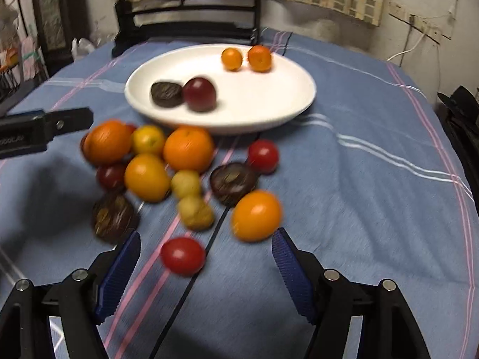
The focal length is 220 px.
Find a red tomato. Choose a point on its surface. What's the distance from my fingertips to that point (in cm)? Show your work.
Where the fingertips would meet: pixel (208, 234), depth ~ 12.9 cm
Red tomato: pixel (183, 255), depth ~ 13.4 cm
Forward = object depth - fingertip depth = 13.4 - 12.9 = 0.5 cm
Right of the fingertips ~ -1.6 cm
Down from the fingertips ~ 1.6 cm
Straight-line distance = sqrt(forward**2 + right**2 + down**2) = sqrt(0.5**2 + (-1.6)**2 + 1.6**2) = 2.3 cm
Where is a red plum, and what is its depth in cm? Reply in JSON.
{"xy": [199, 94], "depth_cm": 23.4}
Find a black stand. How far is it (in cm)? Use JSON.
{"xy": [186, 29], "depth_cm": 43.1}
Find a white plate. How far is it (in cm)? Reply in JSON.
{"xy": [277, 118], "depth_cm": 19.5}
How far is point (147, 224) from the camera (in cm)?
17.3
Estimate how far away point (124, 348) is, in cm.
10.6
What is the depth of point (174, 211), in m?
0.179
